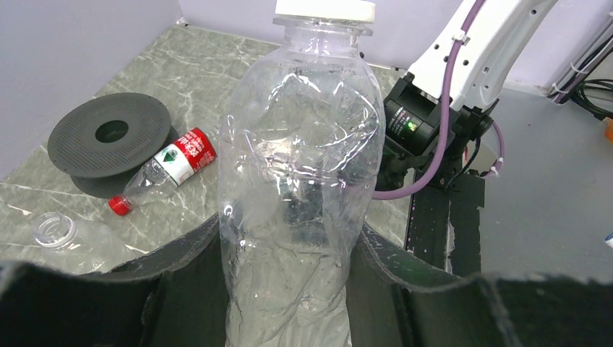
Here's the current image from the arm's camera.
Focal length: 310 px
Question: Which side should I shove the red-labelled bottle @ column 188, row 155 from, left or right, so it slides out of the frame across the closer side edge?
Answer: Right

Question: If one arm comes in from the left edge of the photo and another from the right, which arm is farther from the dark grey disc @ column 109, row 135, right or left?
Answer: Right

